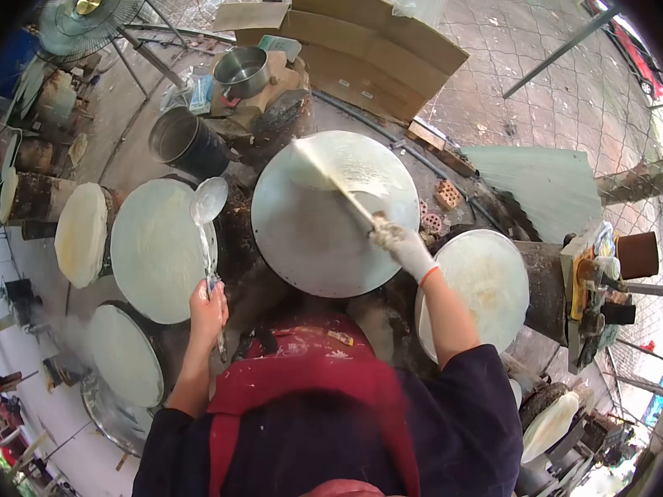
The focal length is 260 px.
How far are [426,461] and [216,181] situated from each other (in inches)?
19.49

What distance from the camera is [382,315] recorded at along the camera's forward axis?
4.388 feet

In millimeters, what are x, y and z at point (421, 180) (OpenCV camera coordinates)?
(493, -376, 1312)

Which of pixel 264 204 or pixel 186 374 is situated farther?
pixel 264 204

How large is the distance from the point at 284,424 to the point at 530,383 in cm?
116.9

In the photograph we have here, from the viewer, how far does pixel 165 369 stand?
57.0cm

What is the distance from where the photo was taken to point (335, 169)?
566 mm

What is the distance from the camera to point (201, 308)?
14.20 inches

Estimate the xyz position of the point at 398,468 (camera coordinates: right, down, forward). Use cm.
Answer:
(6.0, 18.7, 15.2)

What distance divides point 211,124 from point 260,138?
0.604ft

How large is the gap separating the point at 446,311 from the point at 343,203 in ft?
1.00

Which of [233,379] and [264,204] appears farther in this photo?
[264,204]

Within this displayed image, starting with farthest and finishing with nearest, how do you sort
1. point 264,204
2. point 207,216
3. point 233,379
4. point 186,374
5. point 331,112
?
point 331,112
point 264,204
point 207,216
point 186,374
point 233,379

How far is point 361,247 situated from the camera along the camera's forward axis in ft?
1.83

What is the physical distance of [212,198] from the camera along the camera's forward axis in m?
0.43

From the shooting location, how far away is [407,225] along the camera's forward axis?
1.903 feet

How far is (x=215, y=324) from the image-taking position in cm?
36.9

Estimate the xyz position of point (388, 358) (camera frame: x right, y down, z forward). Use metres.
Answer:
(0.330, 0.621, 1.331)

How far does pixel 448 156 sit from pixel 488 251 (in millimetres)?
939

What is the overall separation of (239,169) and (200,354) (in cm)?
116.6

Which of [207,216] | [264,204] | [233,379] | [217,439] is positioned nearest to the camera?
[217,439]

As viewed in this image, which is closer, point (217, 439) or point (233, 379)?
point (217, 439)

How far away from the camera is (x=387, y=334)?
1.33 meters
